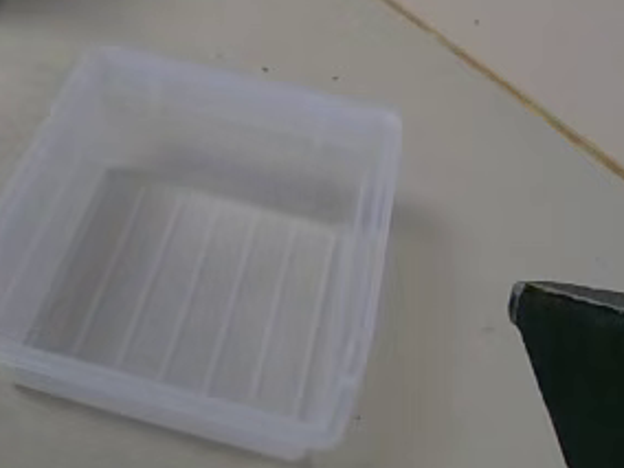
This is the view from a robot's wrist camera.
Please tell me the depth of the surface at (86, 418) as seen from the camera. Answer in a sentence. I'd say 231 millimetres.
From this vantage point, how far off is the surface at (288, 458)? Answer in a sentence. It's about 234 millimetres away.
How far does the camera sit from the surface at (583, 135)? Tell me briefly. Looks like 347 millimetres.
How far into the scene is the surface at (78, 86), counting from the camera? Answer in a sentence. It's 280 millimetres away.
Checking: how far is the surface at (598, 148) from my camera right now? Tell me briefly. 344 millimetres.
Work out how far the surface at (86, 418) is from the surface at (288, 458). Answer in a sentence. I'd say 55 millimetres.
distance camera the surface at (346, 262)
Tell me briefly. Maybe 283 millimetres.
